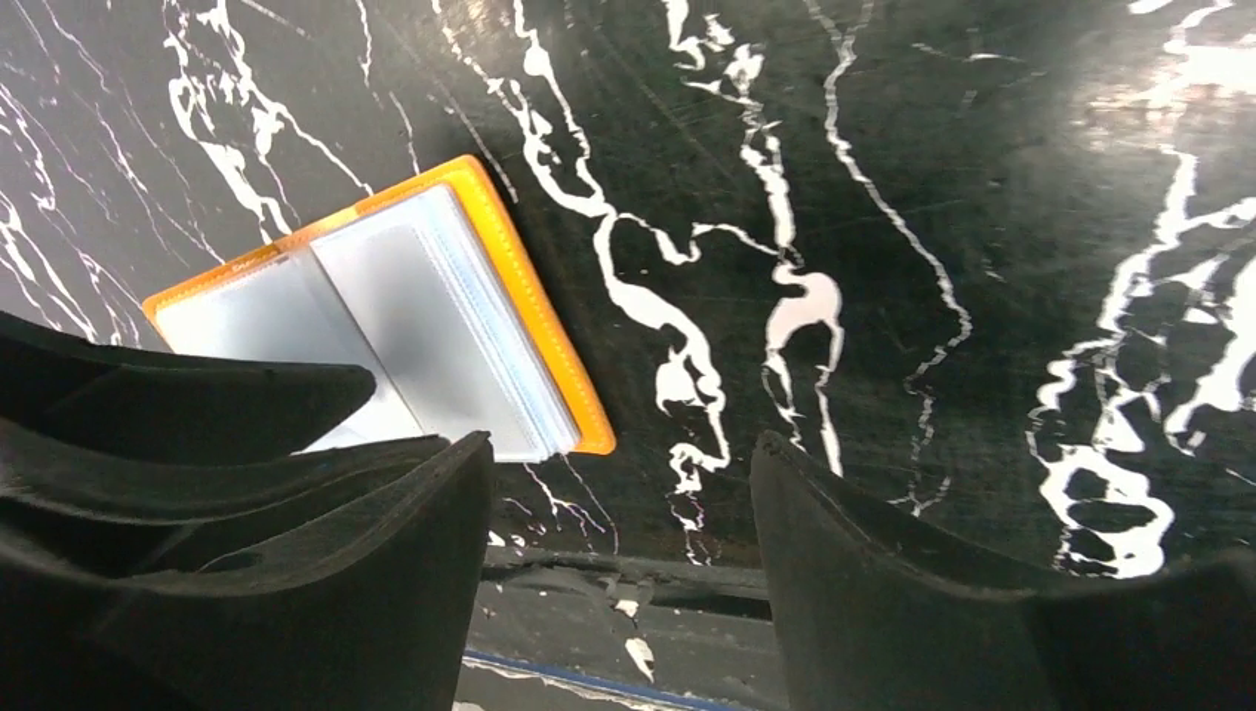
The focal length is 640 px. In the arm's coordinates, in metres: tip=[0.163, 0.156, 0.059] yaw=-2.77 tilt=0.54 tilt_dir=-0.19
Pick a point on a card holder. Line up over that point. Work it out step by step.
Card holder: pixel (394, 289)
Spot straight below the gripper: (696, 343)
Gap right in the image ≈ -0.098 m
Gap up in the image ≈ 0.003 m
Image right, in the arm's axes = (cos(yaw), sin(yaw)) = (cos(-2.77), sin(-2.77)) = (-0.932, -0.363)
Image up, in the arm's axes = (-sin(yaw), cos(yaw)) = (0.363, -0.932)
Move = gap right × image right + gap up × image up = -0.098 × (-0.932, -0.363) + 0.003 × (0.363, -0.932) = (0.092, 0.033) m
New position = tip + move = (0.163, 0.156) + (0.092, 0.033) = (0.255, 0.189) m
Distance to move = √(0.092² + 0.033²) = 0.098 m
Already lined up (within 0.02 m)? 0.098 ≥ 0.02, so no
